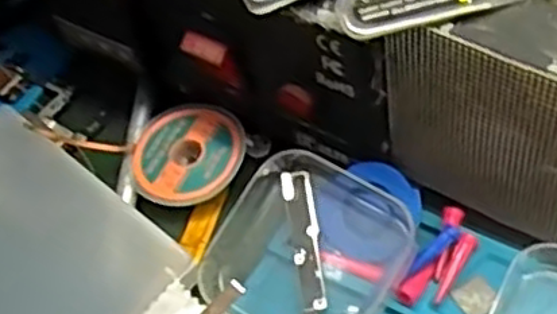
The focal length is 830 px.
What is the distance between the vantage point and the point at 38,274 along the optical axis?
0.998 feet

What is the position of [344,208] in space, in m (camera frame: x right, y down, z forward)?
(0.023, 0.018, 0.293)

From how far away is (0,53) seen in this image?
388 millimetres

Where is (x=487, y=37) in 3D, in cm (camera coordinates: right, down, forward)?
(6.0, -3.5, 23.5)

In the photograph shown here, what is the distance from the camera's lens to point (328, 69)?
10.49 inches

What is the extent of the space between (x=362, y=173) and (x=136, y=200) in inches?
3.52

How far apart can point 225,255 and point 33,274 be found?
0.221 ft

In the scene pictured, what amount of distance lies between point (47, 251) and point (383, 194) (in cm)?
12.1

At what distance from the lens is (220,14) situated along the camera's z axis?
0.290m

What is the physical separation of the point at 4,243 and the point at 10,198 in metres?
0.016

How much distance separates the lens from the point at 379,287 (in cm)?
27.8

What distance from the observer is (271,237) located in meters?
0.301

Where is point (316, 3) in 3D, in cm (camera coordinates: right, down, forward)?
(1.2, -4.6, 25.4)

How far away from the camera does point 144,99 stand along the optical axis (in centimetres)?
35.2

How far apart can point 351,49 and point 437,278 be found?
8.5 cm

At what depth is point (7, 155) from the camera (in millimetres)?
316

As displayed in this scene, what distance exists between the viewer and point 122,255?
0.999 feet

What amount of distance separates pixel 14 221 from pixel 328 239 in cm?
11.1
